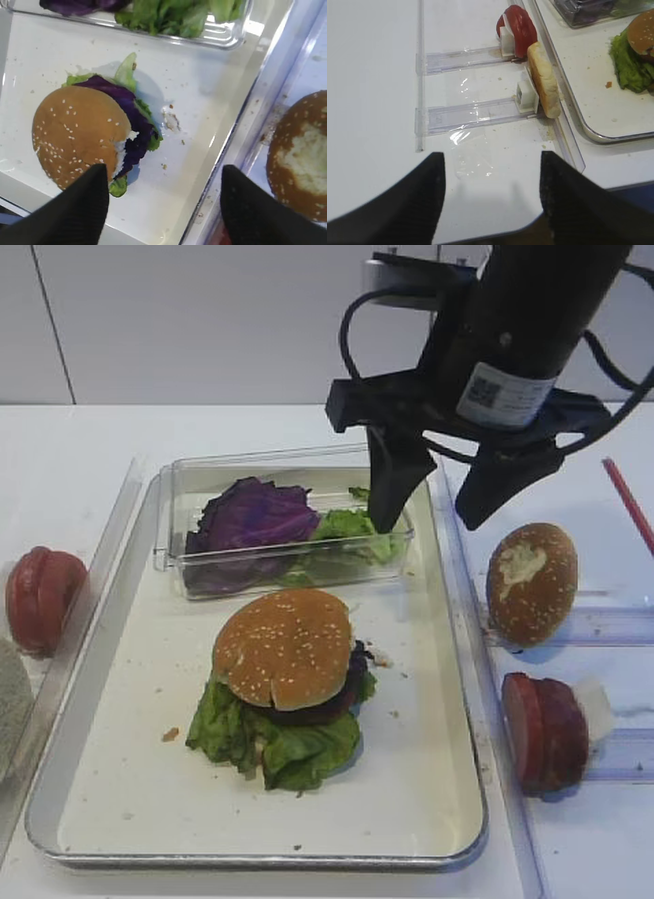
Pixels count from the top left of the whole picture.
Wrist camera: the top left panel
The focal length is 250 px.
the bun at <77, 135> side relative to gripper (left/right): left
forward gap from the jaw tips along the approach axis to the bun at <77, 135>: 0.065m
